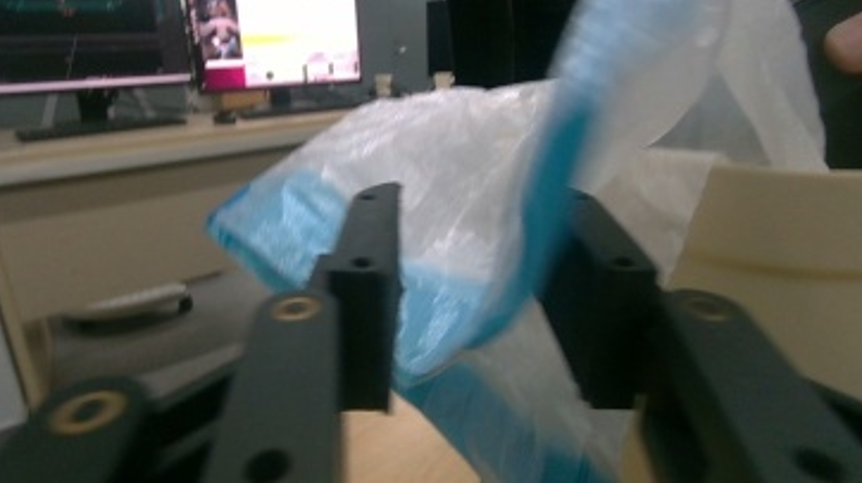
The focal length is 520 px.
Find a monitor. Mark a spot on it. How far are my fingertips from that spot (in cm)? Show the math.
Where the fingertips would meet: at (462, 231), depth ≈ 11.4 cm
Monitor: at (275, 34), depth ≈ 177.5 cm
Ahead = object depth - fingertip depth = 177.5 - 11.4 = 166.1 cm
Right of the fingertips ≈ -50.2 cm
Down from the fingertips ≈ -56.7 cm
Total distance = sqrt(ahead^2 + right^2 + down^2) = sqrt(166.1^2 + (-50.2)^2 + (-56.7)^2) = 182.5 cm
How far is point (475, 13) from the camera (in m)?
1.468
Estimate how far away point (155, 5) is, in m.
1.585
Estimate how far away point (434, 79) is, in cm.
233.3
